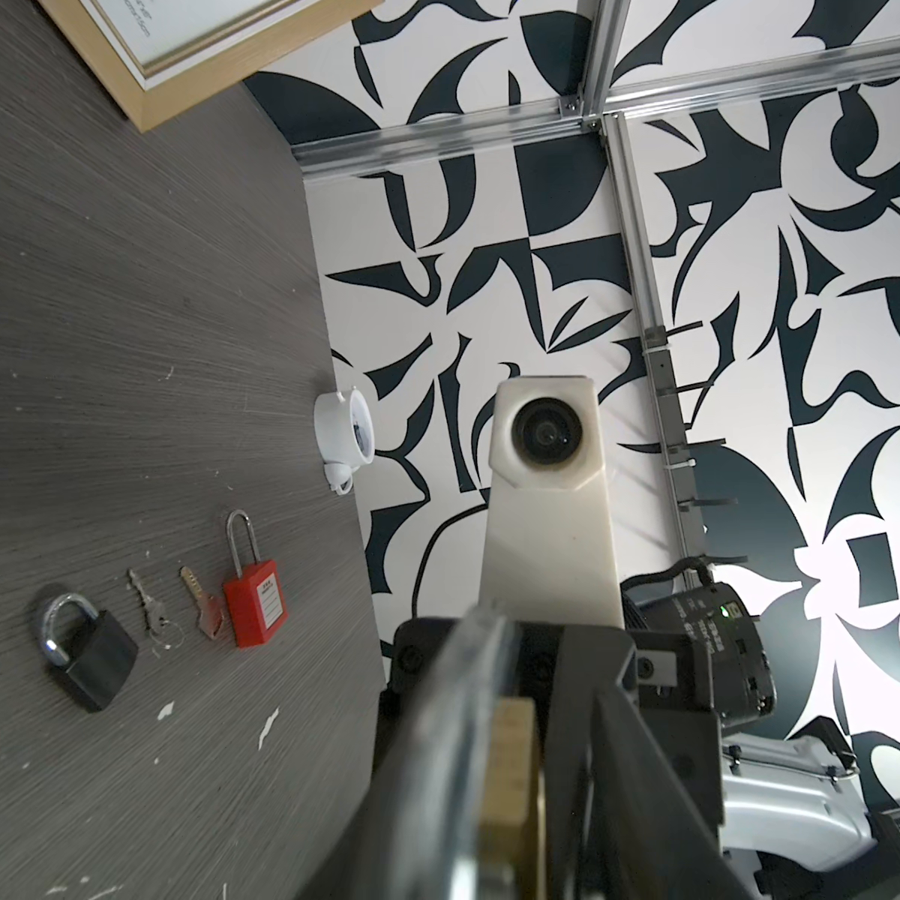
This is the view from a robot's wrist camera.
Do I correct left or right to get aligned with the black padlock @ <92, 664>? left
Let me know the depth of the black padlock @ <92, 664>. 22.5 centimeters
Moving forward 38 centimeters along where it's aimed, does the hand stay short of the red padlock @ <253, 595>? no
The red padlock @ <253, 595> sideways from the fingers: how far? left 18.1 centimeters
